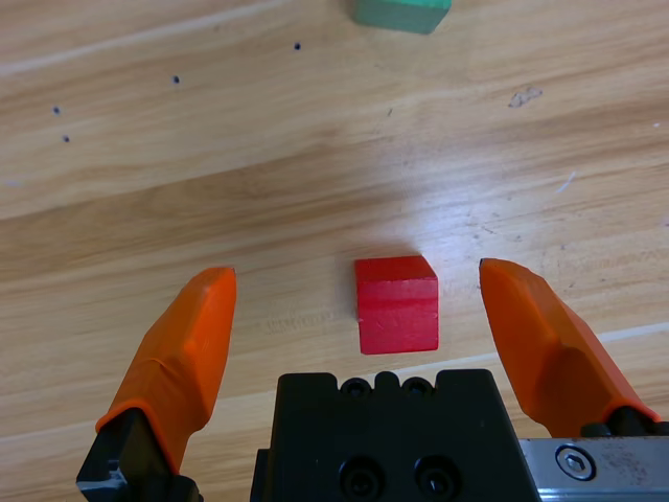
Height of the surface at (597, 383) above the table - 155 millimeters.
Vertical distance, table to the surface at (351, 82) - 0 millimeters.
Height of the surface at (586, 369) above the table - 151 millimeters.
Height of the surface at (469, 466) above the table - 180 millimeters.
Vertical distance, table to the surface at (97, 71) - 0 millimeters.
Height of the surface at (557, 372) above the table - 144 millimeters.
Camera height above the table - 232 millimeters.
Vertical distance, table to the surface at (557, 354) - 144 millimeters.
